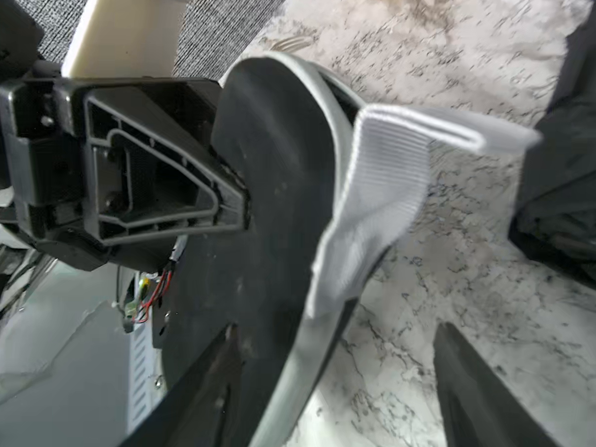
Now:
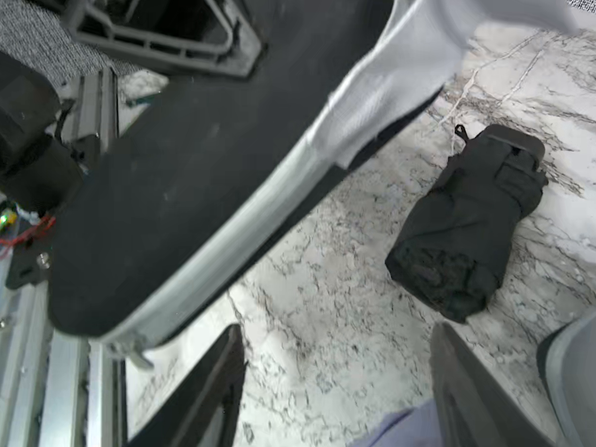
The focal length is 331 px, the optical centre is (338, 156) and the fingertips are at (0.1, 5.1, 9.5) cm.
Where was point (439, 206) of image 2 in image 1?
[571, 136]
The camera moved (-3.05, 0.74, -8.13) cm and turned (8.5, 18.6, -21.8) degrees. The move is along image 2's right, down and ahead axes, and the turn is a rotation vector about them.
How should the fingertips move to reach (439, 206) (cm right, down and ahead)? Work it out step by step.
Match in image 1: (571, 136)
Lens distortion: small, but non-square pixels can throw off triangulation
Estimated depth ≈ 25.2 cm
Right of the camera ≈ 7.7 cm
Down from the camera ≈ 3.6 cm
From the fingertips = (right, down, depth) − fingertips = (7.7, 3.6, 25.2) − (0.1, 5.1, 9.5) = (7.6, -1.5, 15.7) cm
Would the fingertips close on that exact spot? no
